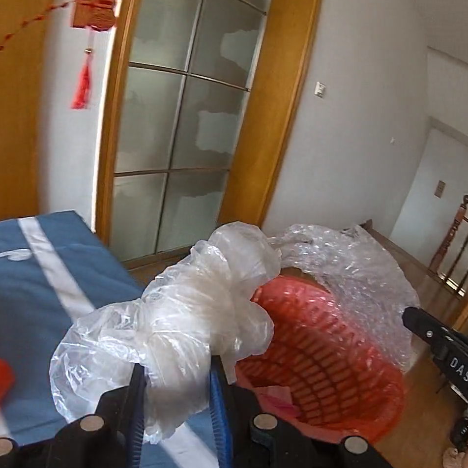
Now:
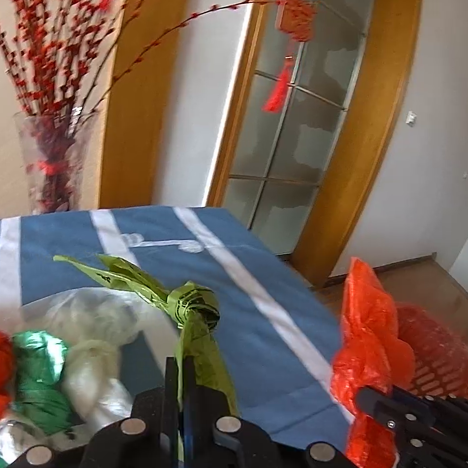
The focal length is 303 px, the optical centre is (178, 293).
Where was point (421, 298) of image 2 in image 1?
hidden
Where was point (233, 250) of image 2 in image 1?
[60, 252]
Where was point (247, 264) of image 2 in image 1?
[69, 262]
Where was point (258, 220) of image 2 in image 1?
[167, 213]
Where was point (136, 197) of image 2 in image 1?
[24, 210]
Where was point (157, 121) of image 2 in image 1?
[31, 134]
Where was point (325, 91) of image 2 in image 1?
[224, 74]
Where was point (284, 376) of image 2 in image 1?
hidden
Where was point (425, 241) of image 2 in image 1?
[356, 209]
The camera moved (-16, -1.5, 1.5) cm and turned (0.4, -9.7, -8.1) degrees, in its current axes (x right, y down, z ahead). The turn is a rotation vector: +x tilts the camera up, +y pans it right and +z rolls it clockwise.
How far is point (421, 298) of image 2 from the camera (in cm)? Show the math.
Match in image 1: hidden, so can't triangulate
Estimated depth ≈ 200.0 cm
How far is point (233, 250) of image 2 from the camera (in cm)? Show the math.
Match in image 1: (60, 252)
Lens distortion: too large to triangulate
Estimated depth ≈ 40.5 cm
